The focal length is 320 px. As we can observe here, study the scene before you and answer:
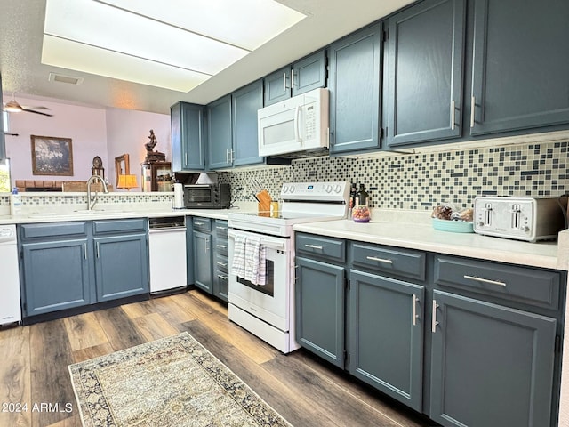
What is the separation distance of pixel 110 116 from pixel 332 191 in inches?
321

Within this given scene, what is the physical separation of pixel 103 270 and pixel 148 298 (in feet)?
1.75

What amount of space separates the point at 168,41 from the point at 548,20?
227 cm

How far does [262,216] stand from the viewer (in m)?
2.38

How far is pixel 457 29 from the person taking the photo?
1.58 metres

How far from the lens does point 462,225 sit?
1677mm

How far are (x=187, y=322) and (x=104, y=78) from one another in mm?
2226

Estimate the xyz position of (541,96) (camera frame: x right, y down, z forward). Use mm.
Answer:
(1057, -480, 1331)

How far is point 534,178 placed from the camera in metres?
1.61

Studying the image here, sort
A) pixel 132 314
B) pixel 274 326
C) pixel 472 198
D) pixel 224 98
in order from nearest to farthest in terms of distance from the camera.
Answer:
pixel 472 198 < pixel 274 326 < pixel 132 314 < pixel 224 98

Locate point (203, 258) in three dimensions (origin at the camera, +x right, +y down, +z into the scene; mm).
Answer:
(-833, 460, 3318)

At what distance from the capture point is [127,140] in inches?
285

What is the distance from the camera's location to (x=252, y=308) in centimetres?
242

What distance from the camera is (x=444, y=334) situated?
1.37 meters

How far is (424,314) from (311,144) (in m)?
1.35

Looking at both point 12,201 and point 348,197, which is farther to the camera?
point 12,201

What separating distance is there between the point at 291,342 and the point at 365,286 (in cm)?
77

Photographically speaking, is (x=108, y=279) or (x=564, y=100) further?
(x=108, y=279)

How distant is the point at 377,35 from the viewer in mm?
1945

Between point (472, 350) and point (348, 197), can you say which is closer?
point (472, 350)

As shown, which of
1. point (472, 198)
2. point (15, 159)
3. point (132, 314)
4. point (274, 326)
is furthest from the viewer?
point (15, 159)

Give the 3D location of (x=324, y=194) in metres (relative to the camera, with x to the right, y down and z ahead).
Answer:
(0.31, -0.15, 2.57)

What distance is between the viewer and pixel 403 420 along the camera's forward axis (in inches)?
60.9
